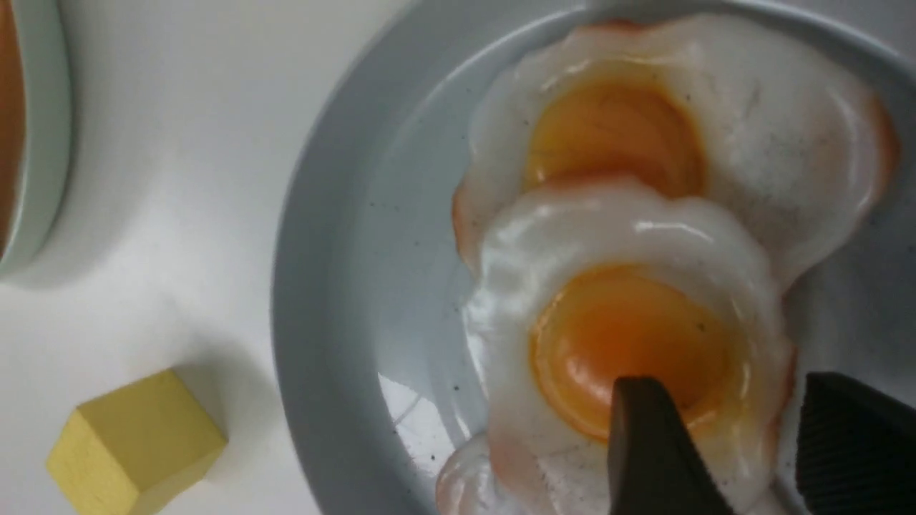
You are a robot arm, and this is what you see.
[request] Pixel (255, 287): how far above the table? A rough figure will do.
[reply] approx. 0 cm
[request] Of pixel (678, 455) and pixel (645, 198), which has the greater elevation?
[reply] pixel (678, 455)
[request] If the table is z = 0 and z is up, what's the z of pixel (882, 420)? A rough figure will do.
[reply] approx. 4 cm
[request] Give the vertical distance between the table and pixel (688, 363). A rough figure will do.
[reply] approx. 2 cm
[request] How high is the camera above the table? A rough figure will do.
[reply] approx. 15 cm
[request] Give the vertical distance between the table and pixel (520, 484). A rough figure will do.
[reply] approx. 2 cm
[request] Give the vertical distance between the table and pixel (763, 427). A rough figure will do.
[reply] approx. 2 cm
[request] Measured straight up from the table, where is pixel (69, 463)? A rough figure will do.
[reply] approx. 3 cm
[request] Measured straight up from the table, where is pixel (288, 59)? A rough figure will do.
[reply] approx. 0 cm
